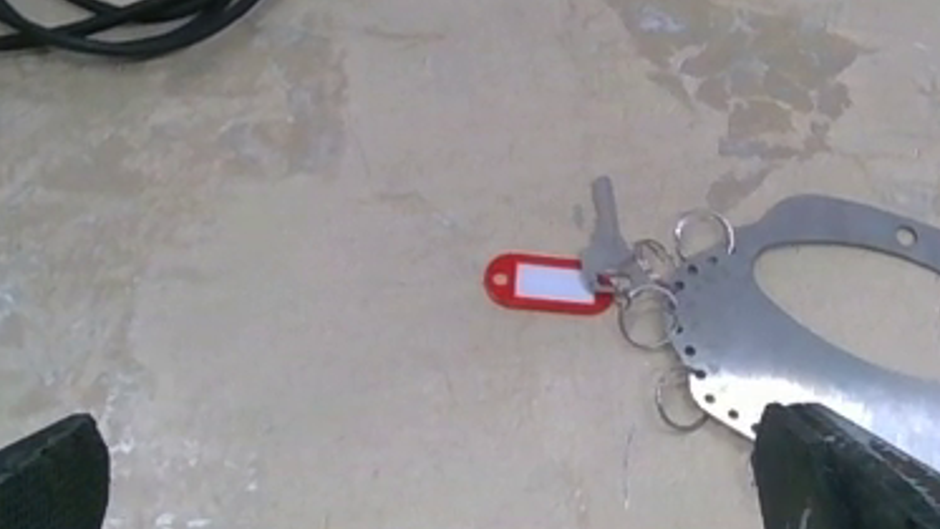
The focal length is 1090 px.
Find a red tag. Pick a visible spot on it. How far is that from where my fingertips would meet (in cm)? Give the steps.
Where the fingertips would meet: pixel (447, 421), depth ≈ 14.8 cm
Red tag: pixel (538, 283), depth ≈ 40.6 cm
Forward = object depth - fingertip depth = 40.6 - 14.8 = 25.8 cm
Right of the fingertips ≈ 2.0 cm
Down from the fingertips ≈ -0.9 cm
Total distance = √(forward² + right² + down²) = √(25.8² + 2.0² + (-0.9)²) = 25.9 cm
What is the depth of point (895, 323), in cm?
41.5
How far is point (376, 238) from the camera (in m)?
0.411
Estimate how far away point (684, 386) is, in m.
0.394
